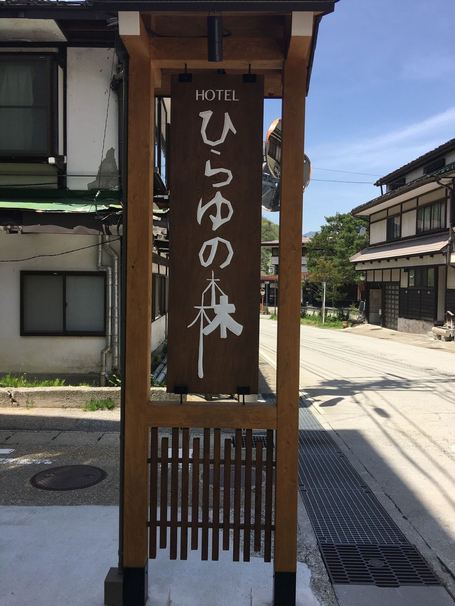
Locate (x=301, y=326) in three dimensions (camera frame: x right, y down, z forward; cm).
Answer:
(567, 181, 3556)

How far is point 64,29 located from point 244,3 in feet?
24.9

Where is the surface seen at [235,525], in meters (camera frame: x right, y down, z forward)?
(0.06, 1.66, 3.48)

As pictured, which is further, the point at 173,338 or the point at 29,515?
the point at 29,515

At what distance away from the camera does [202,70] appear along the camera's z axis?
3.79m

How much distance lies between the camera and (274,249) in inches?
2163

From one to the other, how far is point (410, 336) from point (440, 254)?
4.91 m

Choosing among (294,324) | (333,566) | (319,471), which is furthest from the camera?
(319,471)

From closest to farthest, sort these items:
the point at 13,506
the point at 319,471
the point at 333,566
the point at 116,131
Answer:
the point at 333,566, the point at 13,506, the point at 319,471, the point at 116,131

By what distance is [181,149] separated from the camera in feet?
11.6

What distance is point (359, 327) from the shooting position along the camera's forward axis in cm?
3144

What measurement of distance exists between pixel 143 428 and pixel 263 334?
78.5 feet

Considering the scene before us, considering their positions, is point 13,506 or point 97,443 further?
point 97,443

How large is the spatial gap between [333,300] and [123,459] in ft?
122

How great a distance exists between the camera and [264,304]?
5750 centimetres

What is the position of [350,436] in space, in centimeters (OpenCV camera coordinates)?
(207, 227, 788)

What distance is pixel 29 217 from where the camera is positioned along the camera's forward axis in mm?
8297

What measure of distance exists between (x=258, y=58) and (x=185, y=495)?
3348mm

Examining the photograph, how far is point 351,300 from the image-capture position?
138 feet

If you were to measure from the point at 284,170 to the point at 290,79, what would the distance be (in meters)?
0.67

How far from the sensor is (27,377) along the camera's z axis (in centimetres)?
956

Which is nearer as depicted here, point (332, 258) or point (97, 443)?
point (97, 443)

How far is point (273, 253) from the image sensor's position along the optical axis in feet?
178
